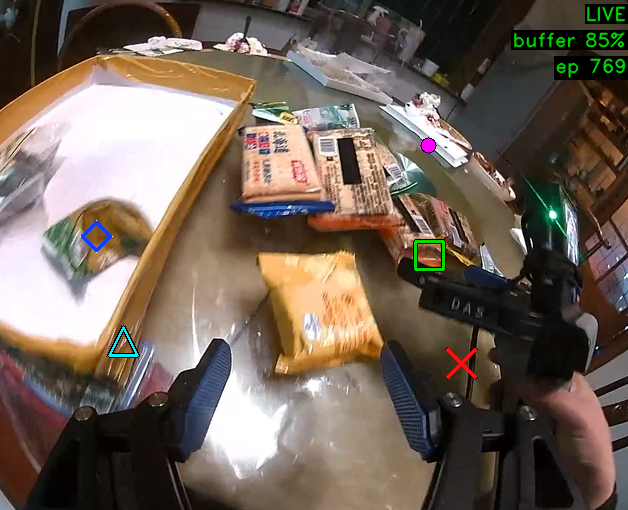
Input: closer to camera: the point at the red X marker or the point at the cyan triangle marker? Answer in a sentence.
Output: That's the point at the cyan triangle marker.
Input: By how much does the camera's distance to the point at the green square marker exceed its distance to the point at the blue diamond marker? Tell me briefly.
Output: Around 127 mm, I think.
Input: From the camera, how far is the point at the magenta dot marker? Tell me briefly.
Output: Estimated at 574 mm.
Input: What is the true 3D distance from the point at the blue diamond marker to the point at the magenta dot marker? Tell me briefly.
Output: Estimated: 645 mm.
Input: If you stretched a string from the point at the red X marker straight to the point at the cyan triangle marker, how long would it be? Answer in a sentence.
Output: It's about 284 mm.
